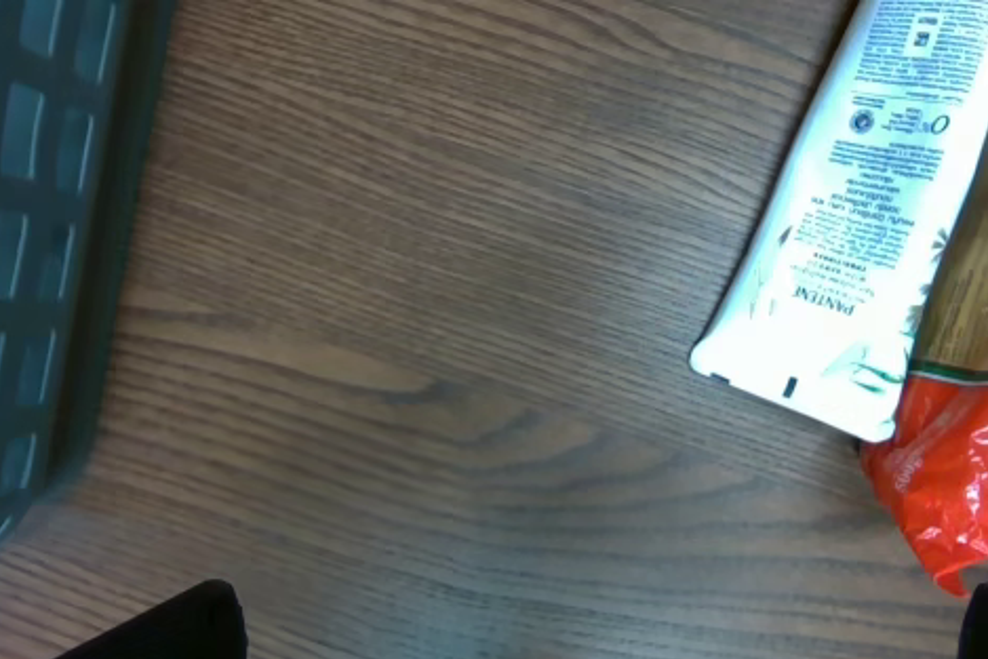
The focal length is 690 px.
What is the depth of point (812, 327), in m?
0.242
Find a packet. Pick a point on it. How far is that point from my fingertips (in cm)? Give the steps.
Where the fingertips would meet: pixel (584, 623), depth ≈ 9.5 cm
Packet: pixel (809, 337), depth ≈ 24.3 cm
Ahead = object depth − fingertip depth = 24.3 − 9.5 = 14.8 cm
Right of the fingertips ≈ 7.8 cm
Down from the fingertips ≈ -4.9 cm
Total distance = √(ahead² + right² + down²) = √(14.8² + 7.8² + (-4.9)²) = 17.4 cm
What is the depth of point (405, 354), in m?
0.271
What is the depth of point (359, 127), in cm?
26.6
